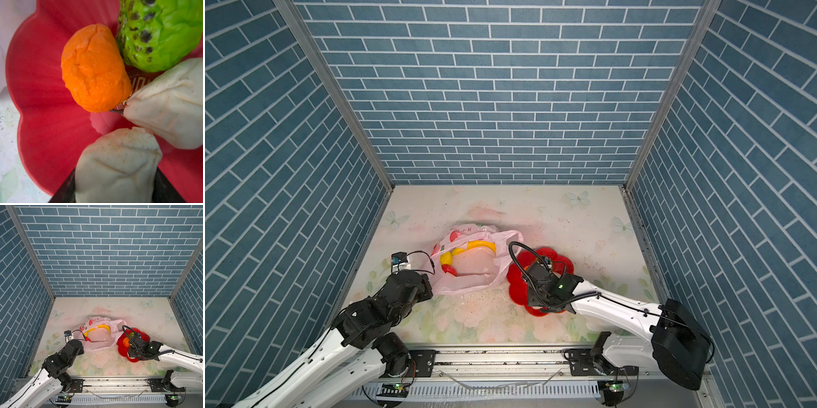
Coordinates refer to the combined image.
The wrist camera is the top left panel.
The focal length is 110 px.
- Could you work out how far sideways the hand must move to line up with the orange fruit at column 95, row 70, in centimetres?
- Left 1.2 cm.
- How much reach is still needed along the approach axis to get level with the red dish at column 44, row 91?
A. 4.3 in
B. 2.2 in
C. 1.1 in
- B.
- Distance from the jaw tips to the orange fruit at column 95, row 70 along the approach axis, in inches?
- 0.7 in.
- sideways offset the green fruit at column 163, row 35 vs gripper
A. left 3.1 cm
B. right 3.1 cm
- B.
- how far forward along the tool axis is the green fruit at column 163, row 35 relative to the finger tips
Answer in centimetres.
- 1.7 cm.
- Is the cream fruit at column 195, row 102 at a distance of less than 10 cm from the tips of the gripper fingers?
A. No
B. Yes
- B.
